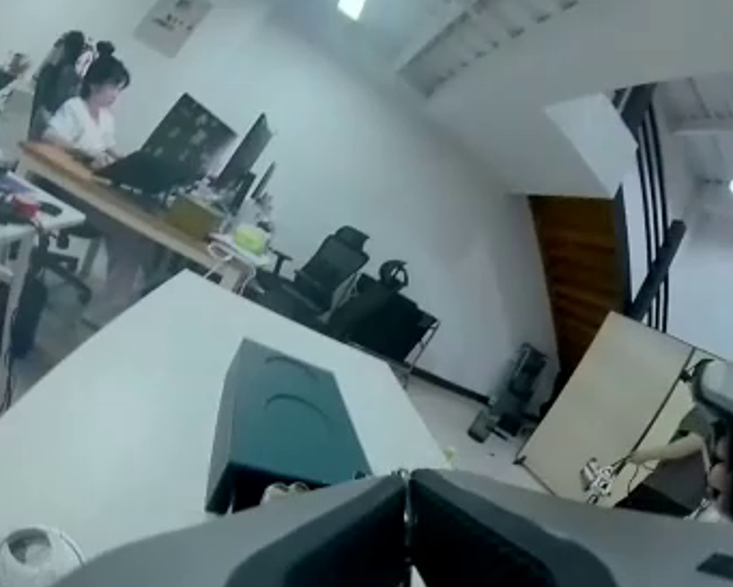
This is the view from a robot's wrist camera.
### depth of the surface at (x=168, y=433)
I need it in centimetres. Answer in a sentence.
The surface at (x=168, y=433) appears at a camera distance of 34.2 cm.

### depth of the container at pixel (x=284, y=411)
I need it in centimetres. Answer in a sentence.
The container at pixel (x=284, y=411) appears at a camera distance of 37.7 cm.

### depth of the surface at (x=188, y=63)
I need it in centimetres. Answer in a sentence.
The surface at (x=188, y=63) appears at a camera distance of 277.5 cm.

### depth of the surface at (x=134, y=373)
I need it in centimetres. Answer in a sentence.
The surface at (x=134, y=373) appears at a camera distance of 39.6 cm.

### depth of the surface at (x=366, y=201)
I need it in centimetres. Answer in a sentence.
The surface at (x=366, y=201) appears at a camera distance of 381.7 cm.

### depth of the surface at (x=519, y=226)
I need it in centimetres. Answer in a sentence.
The surface at (x=519, y=226) appears at a camera distance of 454.9 cm.

